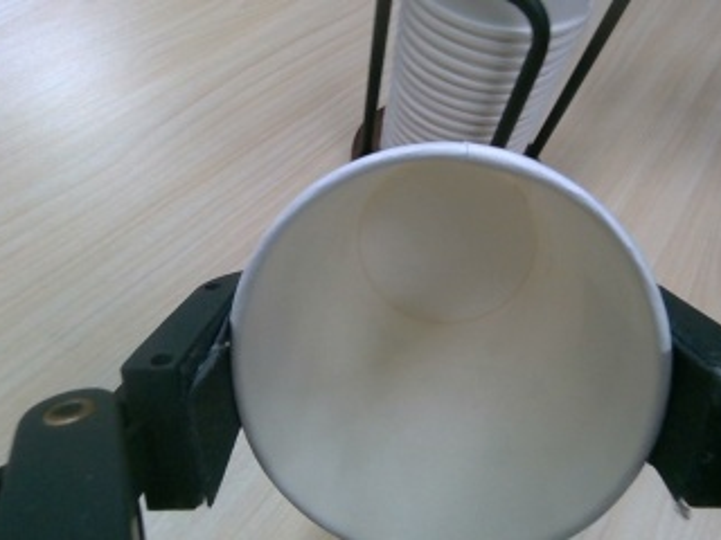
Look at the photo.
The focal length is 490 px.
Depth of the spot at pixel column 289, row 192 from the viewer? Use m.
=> about 0.259 m
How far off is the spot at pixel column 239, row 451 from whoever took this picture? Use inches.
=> about 7.5 in
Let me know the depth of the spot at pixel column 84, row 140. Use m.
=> about 0.261 m
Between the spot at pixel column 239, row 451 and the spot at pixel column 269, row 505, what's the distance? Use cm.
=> about 2.3 cm
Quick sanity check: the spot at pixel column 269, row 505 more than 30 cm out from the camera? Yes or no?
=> no
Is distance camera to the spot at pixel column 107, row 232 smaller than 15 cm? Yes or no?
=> no
